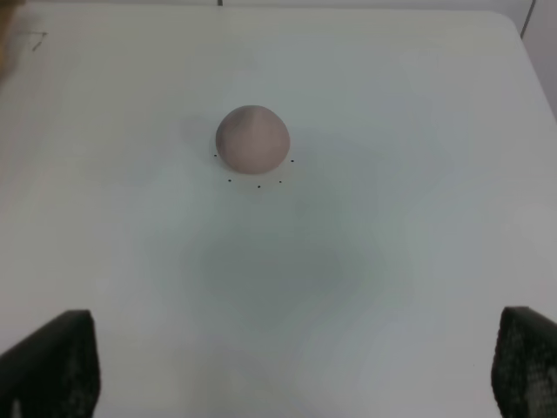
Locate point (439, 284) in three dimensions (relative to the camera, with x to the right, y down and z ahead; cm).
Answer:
(13.1, 6.1, 43.9)

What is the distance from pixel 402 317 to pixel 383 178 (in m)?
0.151

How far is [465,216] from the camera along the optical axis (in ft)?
1.600

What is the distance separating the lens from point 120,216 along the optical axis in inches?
18.58

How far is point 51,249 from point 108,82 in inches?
8.93

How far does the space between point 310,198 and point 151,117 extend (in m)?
0.196

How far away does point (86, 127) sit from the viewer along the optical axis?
0.544 meters

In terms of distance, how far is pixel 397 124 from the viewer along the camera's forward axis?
0.566m

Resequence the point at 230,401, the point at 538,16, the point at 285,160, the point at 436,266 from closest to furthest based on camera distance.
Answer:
the point at 230,401 < the point at 436,266 < the point at 285,160 < the point at 538,16

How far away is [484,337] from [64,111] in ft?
1.493

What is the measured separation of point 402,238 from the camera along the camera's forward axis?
0.468 m

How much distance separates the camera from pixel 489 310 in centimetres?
42.6

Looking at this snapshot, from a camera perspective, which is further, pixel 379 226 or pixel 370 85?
pixel 370 85

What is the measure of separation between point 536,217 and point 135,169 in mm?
377

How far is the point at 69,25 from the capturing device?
25.98 inches

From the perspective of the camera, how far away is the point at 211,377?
38.1 centimetres

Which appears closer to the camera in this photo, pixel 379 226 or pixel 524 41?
pixel 379 226

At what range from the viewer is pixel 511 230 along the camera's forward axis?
0.479m

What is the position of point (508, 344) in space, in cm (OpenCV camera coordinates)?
(5.2, 3.1, 12.2)

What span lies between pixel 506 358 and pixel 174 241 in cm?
36.3

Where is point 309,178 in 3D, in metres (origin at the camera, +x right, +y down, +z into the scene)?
(0.028, -0.030, 0.510)

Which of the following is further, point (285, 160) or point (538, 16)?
point (538, 16)

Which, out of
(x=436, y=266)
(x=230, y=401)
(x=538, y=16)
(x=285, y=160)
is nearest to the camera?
(x=230, y=401)
